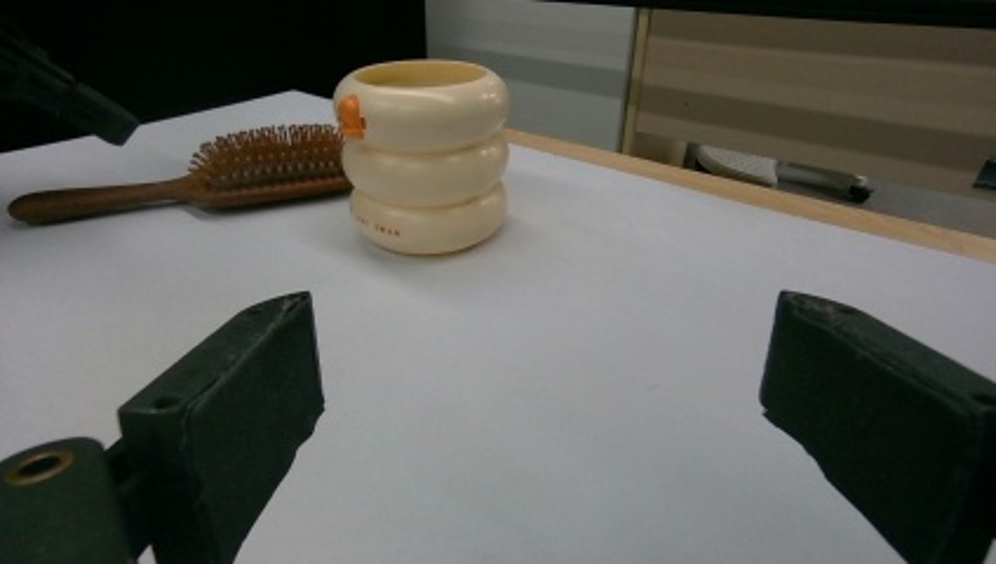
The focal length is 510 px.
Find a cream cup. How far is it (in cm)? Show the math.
Pixel: (405, 229)
Opposite edges: (359, 224), (504, 216)
Span in pixels = √((504 - 359)² + (224 - 216)²) = 145 px
Actual span ≈ 9.0 cm
Depth = focal length × actual span / span in pixels = 510 × 9.0 / 145 = 31.7 cm
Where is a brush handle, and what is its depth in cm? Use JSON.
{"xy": [64, 205], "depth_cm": 35.6}
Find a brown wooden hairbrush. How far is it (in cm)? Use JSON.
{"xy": [276, 163], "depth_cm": 37.4}
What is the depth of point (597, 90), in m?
1.480
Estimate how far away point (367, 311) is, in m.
0.269
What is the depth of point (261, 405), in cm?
7.5
